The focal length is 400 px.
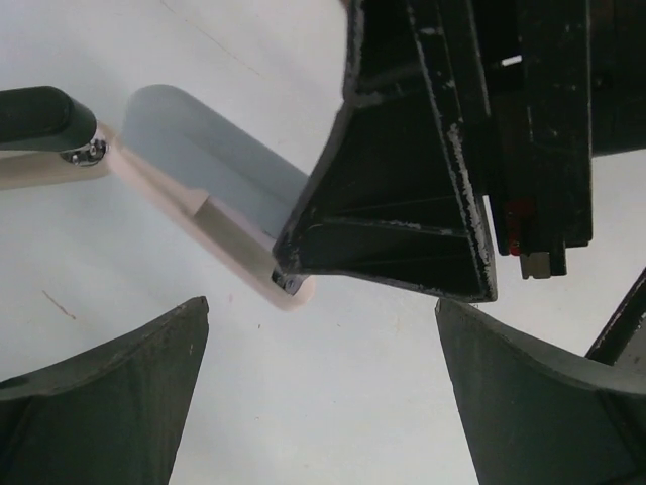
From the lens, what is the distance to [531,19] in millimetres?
68

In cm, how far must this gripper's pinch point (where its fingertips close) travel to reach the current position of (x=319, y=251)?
1.8

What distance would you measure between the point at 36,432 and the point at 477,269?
0.334 feet

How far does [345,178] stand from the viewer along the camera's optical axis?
0.381 ft

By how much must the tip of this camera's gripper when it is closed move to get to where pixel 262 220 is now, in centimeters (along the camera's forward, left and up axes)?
(0.6, 2.3, 2.7)

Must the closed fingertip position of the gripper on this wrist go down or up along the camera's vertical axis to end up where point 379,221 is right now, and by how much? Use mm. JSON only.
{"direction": "up", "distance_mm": 25}

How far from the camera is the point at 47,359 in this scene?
238 mm

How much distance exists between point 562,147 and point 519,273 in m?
0.27

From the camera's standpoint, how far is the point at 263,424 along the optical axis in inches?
10.36

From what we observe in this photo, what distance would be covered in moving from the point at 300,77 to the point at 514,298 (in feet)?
0.79

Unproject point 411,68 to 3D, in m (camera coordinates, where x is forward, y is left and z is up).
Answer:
(0.082, -0.018, 0.037)

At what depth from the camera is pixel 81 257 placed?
24.8 cm

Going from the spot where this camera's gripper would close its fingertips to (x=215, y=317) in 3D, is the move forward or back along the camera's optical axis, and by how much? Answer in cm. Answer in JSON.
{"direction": "forward", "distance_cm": 11.4}

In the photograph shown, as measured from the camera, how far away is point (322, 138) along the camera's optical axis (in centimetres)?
29.4

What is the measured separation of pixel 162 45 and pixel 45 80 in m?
0.08

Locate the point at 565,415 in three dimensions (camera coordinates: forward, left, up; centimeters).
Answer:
(6.9, -4.2, -3.0)

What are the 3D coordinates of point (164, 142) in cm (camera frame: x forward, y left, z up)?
(15.3, 6.3, 4.0)

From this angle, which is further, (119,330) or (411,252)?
(119,330)

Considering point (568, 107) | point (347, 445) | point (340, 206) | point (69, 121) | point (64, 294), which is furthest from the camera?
point (347, 445)

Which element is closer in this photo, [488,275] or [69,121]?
[488,275]

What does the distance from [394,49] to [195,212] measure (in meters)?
0.11

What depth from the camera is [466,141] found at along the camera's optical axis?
8.7 centimetres

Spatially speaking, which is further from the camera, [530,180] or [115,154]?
[115,154]

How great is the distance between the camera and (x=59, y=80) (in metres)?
0.26

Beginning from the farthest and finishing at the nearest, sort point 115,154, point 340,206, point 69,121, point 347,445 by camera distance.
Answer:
1. point 347,445
2. point 69,121
3. point 115,154
4. point 340,206

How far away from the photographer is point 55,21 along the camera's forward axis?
260mm

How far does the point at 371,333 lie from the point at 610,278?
8.84 inches
